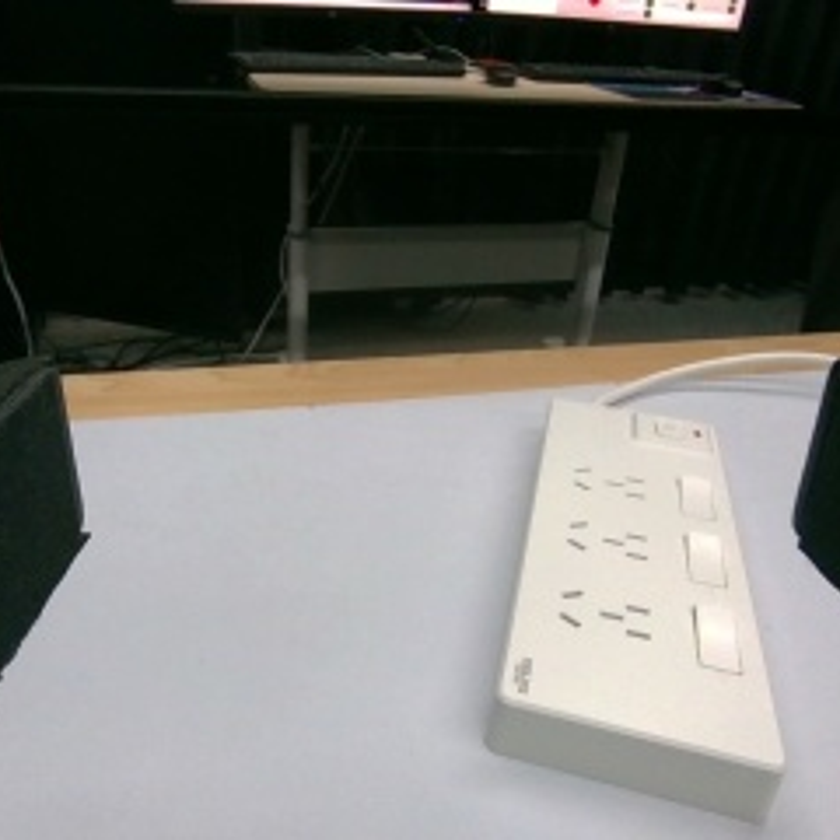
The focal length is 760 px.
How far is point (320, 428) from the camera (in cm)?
42.4
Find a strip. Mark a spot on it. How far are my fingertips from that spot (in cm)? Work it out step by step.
Where the fingertips would meet: at (449, 433), depth ≈ 11.2 cm
Strip: at (638, 614), depth ≈ 27.3 cm
Forward = object depth − fingertip depth = 27.3 − 11.2 = 16.1 cm
Right of the fingertips ≈ 8.3 cm
Down from the fingertips ≈ 6.8 cm
Distance = √(forward² + right² + down²) = √(16.1² + 8.3² + 6.8²) = 19.3 cm
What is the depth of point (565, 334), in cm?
229.0
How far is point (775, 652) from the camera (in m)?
0.294
